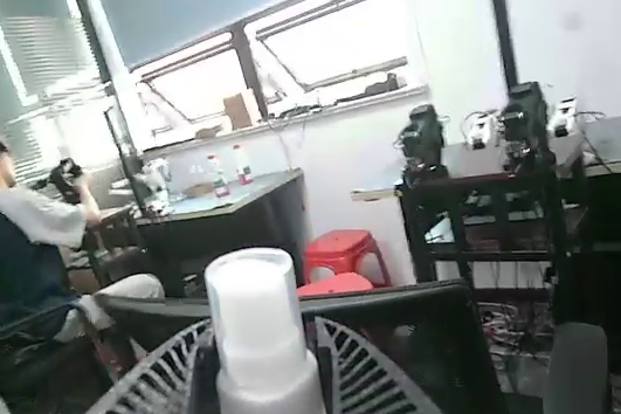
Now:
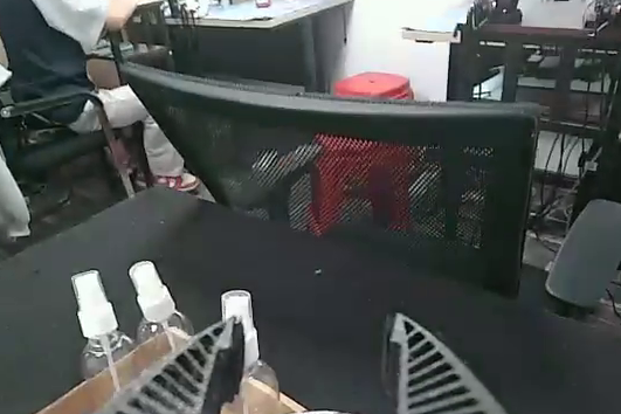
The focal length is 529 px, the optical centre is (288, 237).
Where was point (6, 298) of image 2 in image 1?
out of view
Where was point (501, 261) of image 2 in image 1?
out of view
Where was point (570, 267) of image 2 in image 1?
[560, 399]
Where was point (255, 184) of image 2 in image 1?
hidden
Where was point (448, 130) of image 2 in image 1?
[397, 309]
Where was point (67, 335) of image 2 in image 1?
out of view
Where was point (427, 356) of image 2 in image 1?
on the gripper
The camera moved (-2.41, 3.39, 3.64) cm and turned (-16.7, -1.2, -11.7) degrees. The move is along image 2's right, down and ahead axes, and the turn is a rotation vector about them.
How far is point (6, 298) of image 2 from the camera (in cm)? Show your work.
Same point in image 1: out of view, so can't triangulate
Depth by eye ≈ 59.3 cm
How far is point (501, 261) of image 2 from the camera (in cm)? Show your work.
Same point in image 1: out of view, so can't triangulate
Depth by eye ≈ 51.8 cm
